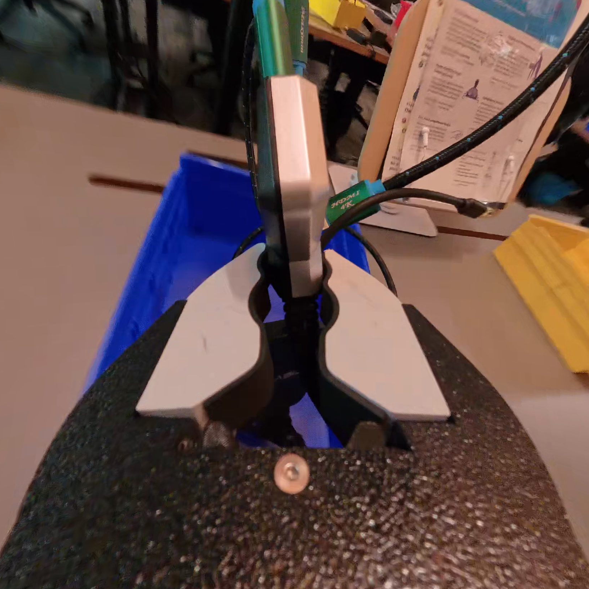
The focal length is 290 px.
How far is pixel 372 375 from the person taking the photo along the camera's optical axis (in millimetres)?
72

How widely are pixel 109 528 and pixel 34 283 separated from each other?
332mm

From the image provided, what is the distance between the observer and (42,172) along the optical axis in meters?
0.35

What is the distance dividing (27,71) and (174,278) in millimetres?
2052

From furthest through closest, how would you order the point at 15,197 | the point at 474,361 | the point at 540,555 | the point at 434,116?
the point at 474,361, the point at 434,116, the point at 15,197, the point at 540,555

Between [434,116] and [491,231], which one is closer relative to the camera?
[434,116]

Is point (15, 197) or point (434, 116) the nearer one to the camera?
point (15, 197)

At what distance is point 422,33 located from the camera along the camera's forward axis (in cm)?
31.5

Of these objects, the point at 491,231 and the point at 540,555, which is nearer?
the point at 540,555

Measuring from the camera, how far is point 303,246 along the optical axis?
8.9 cm

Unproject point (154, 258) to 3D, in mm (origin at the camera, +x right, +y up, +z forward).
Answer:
(-124, 34, 254)

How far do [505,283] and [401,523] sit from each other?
2.205 ft

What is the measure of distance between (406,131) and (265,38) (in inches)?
14.39

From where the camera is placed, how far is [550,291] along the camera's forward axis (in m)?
0.52

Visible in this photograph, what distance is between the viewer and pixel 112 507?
1.87 inches

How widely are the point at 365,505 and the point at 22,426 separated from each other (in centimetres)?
29.5

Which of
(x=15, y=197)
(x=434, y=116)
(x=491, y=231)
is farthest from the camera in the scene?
(x=491, y=231)

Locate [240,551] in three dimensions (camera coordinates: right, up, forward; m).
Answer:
(-0.008, -0.036, 0.044)

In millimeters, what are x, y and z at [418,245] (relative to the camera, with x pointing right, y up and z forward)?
(238, 98, 547)

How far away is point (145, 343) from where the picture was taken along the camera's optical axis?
0.08m

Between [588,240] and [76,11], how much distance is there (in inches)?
121.04

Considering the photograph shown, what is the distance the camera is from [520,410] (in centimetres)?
41.2

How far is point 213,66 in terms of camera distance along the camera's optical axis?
1793mm
